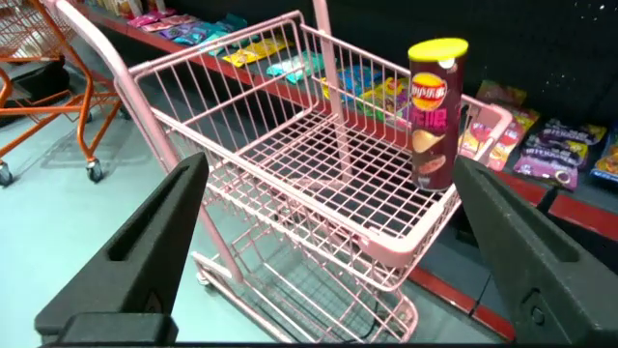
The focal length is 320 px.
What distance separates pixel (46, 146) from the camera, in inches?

The depth is 63.7in.

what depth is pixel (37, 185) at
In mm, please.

It's roughly 1430mm from the lens.

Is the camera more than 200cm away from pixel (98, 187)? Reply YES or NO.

NO

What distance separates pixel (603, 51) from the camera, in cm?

It's 67.3cm away.

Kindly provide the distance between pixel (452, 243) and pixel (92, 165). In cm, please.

149.9cm

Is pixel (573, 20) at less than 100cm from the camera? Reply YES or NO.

YES

